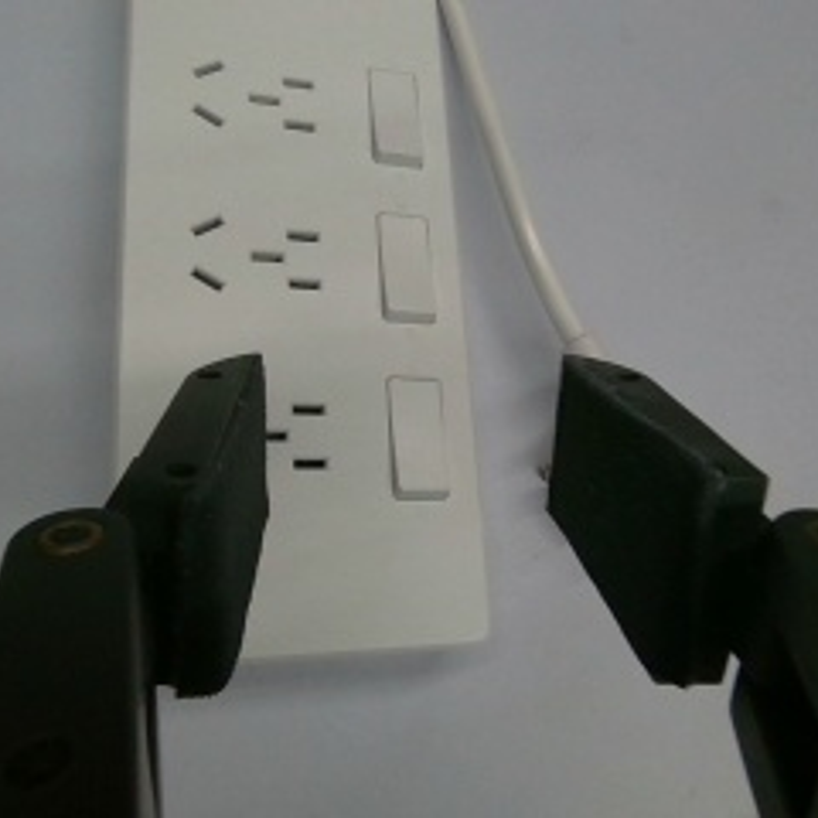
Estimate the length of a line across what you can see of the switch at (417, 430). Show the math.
Real size ≈ 2.9 cm
Edge pixels: (415, 378), (421, 497)
Apparent size = sqrt((421 - 415)^2 + (497 - 378)^2) = 119 px
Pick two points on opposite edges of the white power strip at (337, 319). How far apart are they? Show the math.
Real size ≈ 8.3 cm
Edge pixels: (121, 337), (461, 309)
Apparent size = sqrt((461 - 121)^2 + (337 - 309)^2) = 341 px
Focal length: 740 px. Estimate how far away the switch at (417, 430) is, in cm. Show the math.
Depth = focal length * real size / apparent size = 740 * 2.9 / 119 = 18.0 cm
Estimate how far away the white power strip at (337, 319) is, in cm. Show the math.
Depth = focal length * real size / apparent size = 740 * 8.3 / 341 = 18.0 cm
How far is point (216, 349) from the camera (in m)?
0.169
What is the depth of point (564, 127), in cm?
24.5
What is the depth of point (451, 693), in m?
0.190
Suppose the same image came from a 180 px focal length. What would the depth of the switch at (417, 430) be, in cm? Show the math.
Depth = focal length * real size / apparent size = 180 * 2.9 / 119 = 4.4 cm
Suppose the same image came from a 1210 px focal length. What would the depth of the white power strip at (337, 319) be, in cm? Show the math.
Depth = focal length * real size / apparent size = 1210 * 8.3 / 341 = 29.5 cm
